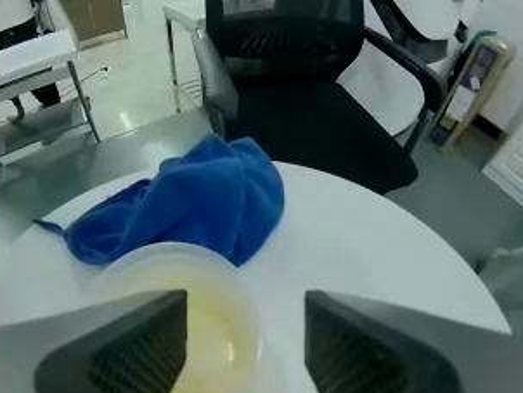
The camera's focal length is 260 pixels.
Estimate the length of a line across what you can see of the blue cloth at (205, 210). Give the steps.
Real size ≈ 16.9 cm
Endpoints: (102, 264), (279, 172)
Apparent size = √((279 - 102)² + (264 - 172)²) = 199 px
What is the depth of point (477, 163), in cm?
127.0
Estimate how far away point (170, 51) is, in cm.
152.3
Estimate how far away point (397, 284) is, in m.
0.19
